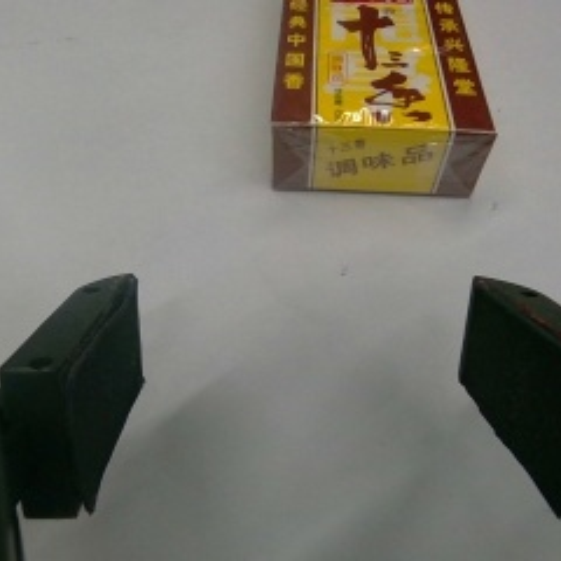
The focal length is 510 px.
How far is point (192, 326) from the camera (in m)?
0.125
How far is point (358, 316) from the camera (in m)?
0.125
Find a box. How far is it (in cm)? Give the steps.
Location: (382, 111)
Opposite edges: (274, 98), (485, 98)
Apparent size = 485 - 274 = 211 px
Actual size: about 5.7 cm
Depth = focal length * actual size / apparent size = 510 * 5.7 / 211 = 13.8 cm
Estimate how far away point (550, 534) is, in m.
0.097
